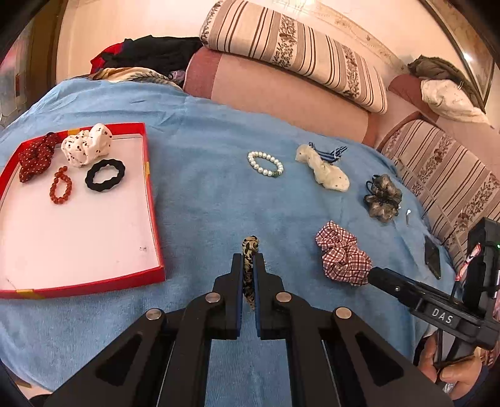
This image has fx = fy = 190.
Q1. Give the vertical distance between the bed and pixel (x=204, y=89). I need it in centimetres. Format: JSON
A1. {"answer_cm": 1.9}

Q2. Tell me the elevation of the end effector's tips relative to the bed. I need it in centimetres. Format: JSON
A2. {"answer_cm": 6.1}

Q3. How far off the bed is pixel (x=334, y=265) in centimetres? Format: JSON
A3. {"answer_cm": 2.4}

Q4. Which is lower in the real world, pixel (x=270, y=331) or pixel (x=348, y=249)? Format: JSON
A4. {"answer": "pixel (x=348, y=249)"}

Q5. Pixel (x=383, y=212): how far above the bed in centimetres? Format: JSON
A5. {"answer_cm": 2.2}

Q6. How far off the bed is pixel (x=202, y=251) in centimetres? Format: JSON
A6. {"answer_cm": 0.0}

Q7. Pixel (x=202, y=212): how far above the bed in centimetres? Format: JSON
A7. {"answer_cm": 0.0}

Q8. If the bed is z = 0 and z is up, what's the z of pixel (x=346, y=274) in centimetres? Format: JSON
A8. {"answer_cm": 2.4}

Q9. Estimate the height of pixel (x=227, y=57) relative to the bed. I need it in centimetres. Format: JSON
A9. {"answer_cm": 14.0}

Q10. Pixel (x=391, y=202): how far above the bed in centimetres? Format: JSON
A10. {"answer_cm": 4.2}

